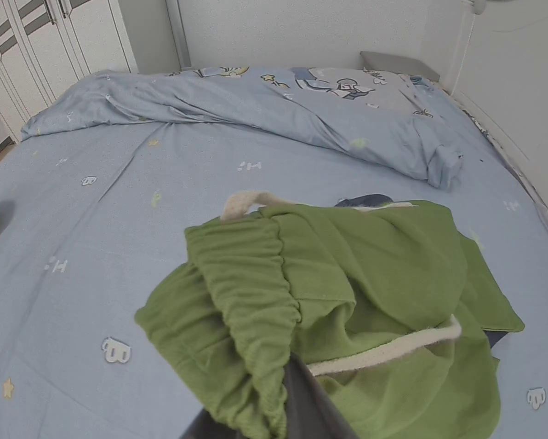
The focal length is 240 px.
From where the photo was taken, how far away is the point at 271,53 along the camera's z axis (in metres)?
1.370

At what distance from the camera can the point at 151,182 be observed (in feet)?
1.560

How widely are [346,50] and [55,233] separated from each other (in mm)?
1676

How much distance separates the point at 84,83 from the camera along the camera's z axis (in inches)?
35.46

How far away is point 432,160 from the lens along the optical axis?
16.57 inches

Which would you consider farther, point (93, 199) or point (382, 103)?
point (382, 103)

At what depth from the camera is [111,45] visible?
35.79 inches

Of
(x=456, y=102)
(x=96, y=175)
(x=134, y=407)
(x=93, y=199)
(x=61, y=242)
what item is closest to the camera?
(x=134, y=407)

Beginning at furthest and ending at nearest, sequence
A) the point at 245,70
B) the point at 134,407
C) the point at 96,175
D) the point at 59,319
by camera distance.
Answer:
the point at 245,70 > the point at 96,175 > the point at 59,319 > the point at 134,407

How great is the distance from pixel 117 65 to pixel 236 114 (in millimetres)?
1007

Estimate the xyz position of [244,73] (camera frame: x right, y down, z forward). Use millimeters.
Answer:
(-116, -613, 914)

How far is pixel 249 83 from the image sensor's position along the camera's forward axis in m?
0.639

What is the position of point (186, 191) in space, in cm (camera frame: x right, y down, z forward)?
(-17.2, -5.7, 45.2)

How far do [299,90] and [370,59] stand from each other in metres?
0.828

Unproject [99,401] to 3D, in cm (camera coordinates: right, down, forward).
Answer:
(-22.2, 23.1, 20.7)

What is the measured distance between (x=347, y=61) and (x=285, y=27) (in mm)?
438

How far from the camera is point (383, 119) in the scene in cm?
47.1

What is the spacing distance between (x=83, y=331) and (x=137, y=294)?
0.105 meters

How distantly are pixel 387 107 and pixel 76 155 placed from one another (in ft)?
3.093

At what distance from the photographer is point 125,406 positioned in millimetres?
209

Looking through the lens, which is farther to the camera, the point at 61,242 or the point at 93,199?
the point at 93,199

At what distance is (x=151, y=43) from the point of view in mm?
1071
